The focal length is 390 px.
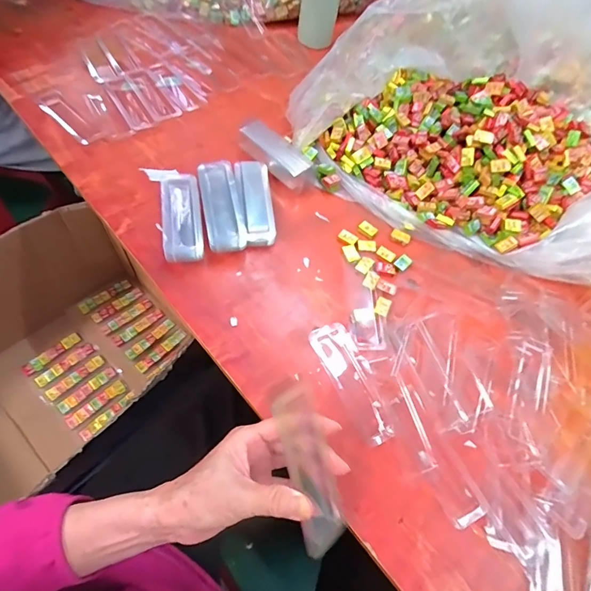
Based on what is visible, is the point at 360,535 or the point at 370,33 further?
the point at 370,33

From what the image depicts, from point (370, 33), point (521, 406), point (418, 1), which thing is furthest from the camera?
point (370, 33)

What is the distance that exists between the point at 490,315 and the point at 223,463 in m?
0.374

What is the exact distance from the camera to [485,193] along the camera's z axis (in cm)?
56.1

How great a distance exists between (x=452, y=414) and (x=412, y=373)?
0.060 meters

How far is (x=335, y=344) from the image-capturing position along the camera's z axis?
18.03 inches

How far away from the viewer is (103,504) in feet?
1.070

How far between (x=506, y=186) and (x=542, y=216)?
6.5cm

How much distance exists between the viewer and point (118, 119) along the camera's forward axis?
0.730 m

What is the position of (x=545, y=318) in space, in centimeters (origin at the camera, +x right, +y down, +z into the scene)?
(32.2, 2.9, 50.2)

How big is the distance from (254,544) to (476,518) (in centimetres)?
68.1

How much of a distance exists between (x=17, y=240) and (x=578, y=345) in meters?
0.897

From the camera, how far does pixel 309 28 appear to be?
0.814 meters

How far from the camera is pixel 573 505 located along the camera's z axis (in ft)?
1.268

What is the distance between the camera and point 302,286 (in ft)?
1.658

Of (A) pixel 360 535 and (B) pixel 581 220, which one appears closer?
(A) pixel 360 535

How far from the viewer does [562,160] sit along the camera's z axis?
607 millimetres

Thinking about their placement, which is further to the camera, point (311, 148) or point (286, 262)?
point (311, 148)

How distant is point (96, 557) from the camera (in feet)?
1.040

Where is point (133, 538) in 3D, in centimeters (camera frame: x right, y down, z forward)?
(-13.0, 19.6, 31.4)

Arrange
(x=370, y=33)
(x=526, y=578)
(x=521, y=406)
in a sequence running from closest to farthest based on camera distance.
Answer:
(x=526, y=578)
(x=521, y=406)
(x=370, y=33)

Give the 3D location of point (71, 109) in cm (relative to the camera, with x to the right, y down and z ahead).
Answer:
(-36.9, -30.6, 64.1)

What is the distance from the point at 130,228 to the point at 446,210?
0.444 metres
